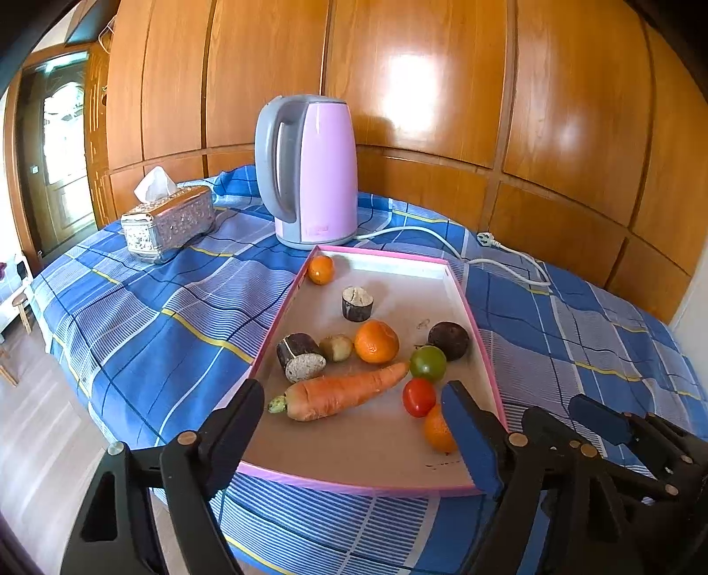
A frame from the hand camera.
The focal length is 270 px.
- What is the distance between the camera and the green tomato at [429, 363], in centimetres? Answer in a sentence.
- The green tomato at [429, 363] has a depth from the camera of 21.1 cm.
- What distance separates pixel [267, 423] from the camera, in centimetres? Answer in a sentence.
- Pixel [267, 423] has a depth from the camera of 18.3 cm.
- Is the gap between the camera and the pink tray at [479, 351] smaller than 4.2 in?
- No
